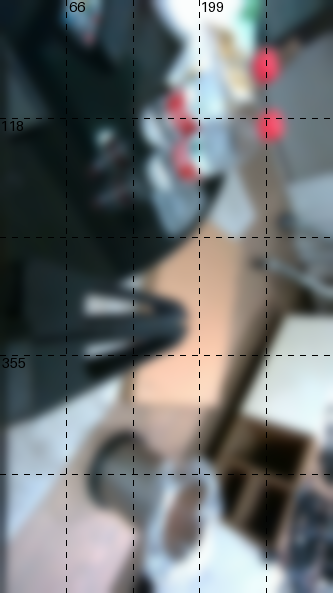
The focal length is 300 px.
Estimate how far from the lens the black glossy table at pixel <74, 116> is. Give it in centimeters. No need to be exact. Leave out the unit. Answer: 40
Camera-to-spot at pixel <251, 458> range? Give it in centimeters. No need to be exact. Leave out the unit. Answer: 128
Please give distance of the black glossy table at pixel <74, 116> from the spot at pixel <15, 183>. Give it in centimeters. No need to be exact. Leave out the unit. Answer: 13
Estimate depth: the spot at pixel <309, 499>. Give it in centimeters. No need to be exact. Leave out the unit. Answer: 92
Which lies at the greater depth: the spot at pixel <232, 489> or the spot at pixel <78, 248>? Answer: spot at pixel <232, 489>
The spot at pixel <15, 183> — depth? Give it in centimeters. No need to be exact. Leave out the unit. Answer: 34
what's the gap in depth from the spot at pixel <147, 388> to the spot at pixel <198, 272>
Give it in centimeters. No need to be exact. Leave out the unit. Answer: 17
